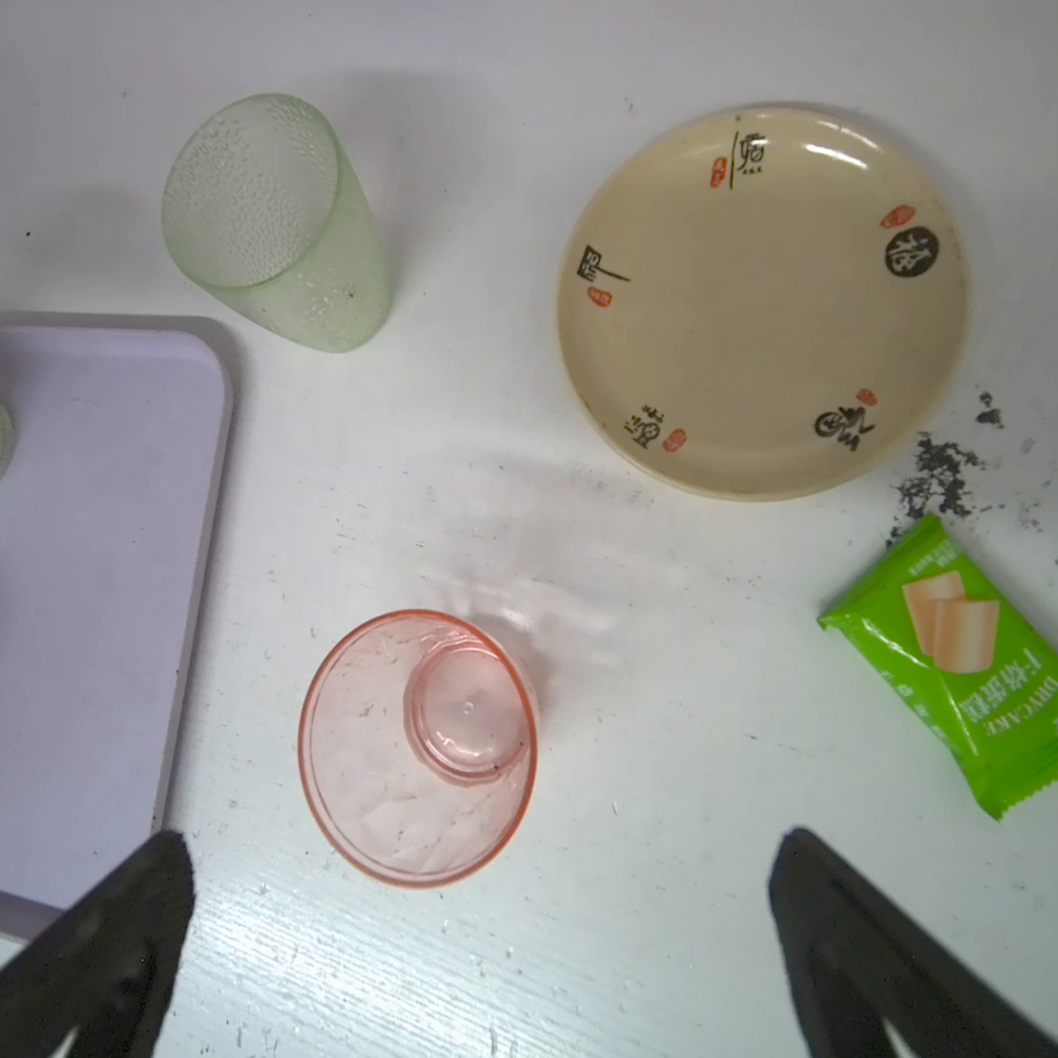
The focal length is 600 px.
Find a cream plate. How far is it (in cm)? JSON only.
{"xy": [763, 302], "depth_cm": 24.4}
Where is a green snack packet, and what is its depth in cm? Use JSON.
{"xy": [968, 668], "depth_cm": 19.8}
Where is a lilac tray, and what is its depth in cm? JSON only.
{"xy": [79, 549], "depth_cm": 29.9}
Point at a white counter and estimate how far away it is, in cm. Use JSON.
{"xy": [648, 915], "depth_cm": 22.4}
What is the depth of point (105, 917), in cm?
7.4
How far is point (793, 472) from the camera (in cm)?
22.7
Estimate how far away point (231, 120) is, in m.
0.226
